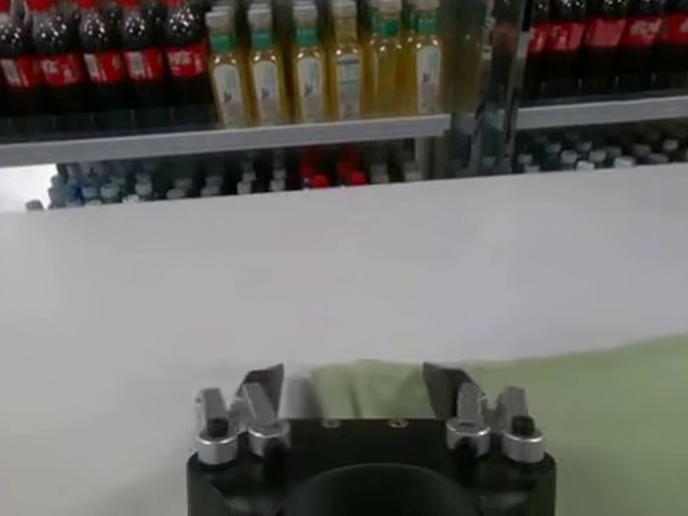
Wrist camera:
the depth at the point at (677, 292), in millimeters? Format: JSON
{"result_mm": 289}
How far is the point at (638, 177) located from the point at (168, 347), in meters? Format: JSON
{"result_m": 0.421}
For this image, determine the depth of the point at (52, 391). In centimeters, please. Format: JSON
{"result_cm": 23.0}
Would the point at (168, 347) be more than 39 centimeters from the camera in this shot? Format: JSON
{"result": false}
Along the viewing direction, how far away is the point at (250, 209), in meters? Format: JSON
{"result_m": 0.396}
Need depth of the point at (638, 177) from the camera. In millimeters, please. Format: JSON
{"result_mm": 427}
